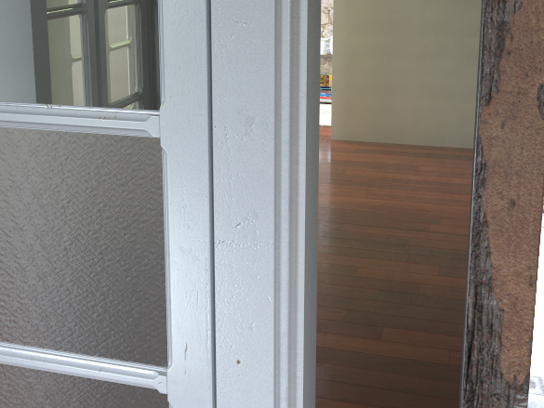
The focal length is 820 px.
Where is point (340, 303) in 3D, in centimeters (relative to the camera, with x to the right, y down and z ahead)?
(36, 52, 441)

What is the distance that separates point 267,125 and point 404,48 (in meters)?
6.46

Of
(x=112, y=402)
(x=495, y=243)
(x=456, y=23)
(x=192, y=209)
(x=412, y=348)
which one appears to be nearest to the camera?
(x=495, y=243)

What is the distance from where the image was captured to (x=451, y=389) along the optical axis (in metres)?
3.62

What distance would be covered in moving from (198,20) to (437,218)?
4702mm

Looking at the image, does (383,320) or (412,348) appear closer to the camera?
(412,348)

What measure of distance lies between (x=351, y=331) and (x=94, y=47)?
3.07m

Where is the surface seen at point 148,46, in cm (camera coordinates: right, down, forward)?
(-19, -24, 122)

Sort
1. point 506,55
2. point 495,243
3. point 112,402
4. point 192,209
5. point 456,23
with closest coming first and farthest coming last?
1. point 506,55
2. point 495,243
3. point 192,209
4. point 112,402
5. point 456,23

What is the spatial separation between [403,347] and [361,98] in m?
4.01

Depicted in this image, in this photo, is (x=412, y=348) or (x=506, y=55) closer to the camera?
(x=506, y=55)

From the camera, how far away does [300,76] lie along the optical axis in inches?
46.3

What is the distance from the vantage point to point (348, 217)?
571 centimetres

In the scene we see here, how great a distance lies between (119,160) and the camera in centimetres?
129

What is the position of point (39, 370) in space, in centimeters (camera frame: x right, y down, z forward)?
(-40, 29, 145)

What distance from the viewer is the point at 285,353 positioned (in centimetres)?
130

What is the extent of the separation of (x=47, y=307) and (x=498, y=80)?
89cm

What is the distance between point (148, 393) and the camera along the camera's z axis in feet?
4.60

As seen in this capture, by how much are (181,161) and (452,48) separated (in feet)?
21.1

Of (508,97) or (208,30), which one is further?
(208,30)

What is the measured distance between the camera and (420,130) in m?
7.58

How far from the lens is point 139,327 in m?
1.37

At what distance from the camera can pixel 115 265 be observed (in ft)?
4.41
